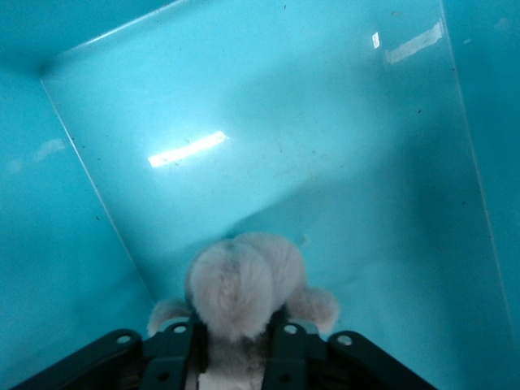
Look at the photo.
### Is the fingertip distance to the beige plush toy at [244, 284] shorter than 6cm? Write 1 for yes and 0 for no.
1

